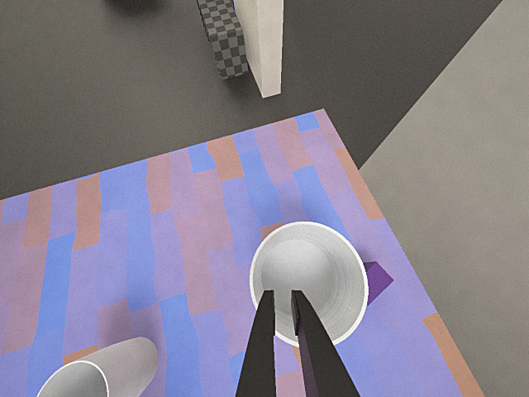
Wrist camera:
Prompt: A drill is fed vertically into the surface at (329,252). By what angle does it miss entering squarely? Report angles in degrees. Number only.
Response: 87

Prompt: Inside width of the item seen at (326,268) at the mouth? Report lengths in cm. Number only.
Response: 12.5

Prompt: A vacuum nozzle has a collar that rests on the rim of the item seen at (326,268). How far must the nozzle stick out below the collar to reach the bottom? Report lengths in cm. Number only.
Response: 10.8

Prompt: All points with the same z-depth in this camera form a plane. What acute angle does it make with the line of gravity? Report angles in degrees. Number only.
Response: 69

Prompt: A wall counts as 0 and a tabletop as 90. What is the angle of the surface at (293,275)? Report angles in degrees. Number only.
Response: 90

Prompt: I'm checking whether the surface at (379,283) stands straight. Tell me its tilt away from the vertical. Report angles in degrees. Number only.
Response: 90

